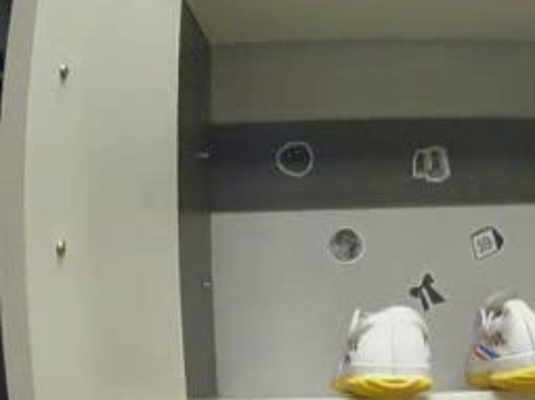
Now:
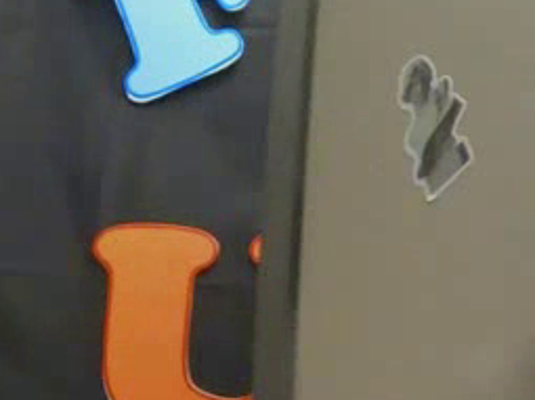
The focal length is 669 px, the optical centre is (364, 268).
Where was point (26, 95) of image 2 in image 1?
out of view
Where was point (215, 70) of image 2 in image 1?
hidden
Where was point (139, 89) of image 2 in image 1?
hidden
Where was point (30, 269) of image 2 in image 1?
out of view
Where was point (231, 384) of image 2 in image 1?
hidden
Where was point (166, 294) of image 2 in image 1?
hidden
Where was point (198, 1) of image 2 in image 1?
out of view
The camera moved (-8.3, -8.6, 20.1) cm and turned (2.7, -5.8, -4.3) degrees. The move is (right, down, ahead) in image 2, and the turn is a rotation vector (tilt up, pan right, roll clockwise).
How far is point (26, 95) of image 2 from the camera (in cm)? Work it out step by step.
Same point in image 1: out of view, so can't triangulate
Depth ~ 80.3 cm
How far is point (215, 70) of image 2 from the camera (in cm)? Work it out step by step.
Same point in image 1: hidden, so can't triangulate
Depth ~ 86.1 cm
